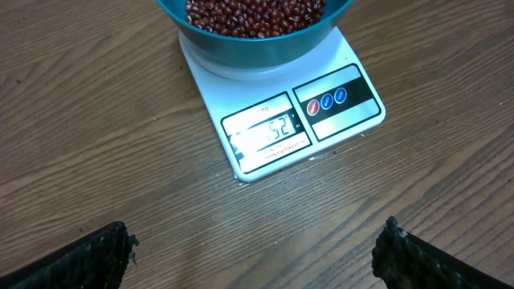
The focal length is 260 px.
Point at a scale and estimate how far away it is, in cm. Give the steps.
Position in the image: (287, 108)
Edges: (209, 110), (352, 49)
Apparent size = √((352 - 209)² + (110 - 49)²) = 155 px
Actual size ≈ 15.0 cm
Depth = focal length × actual size / apparent size = 260 × 15.0 / 155 = 25.2 cm
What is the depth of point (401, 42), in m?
0.280
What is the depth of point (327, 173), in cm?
24.2
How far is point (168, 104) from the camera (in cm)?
26.5
